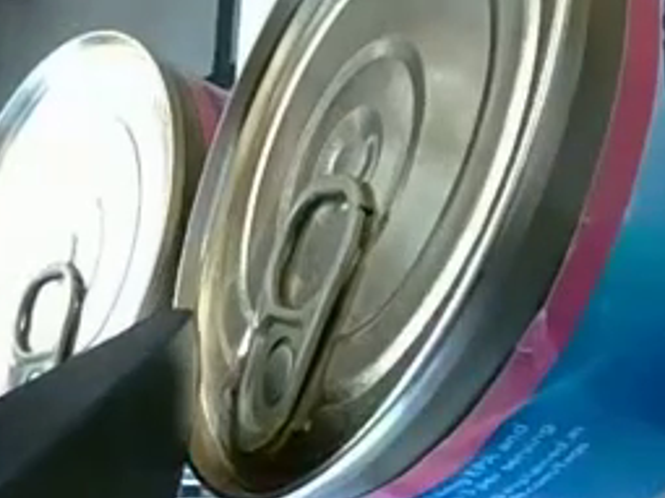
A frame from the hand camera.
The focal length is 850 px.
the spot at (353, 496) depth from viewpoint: 87 millimetres
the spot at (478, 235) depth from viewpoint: 76 millimetres
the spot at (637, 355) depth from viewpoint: 81 millimetres
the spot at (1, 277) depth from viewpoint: 182 millimetres
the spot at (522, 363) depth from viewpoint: 79 millimetres
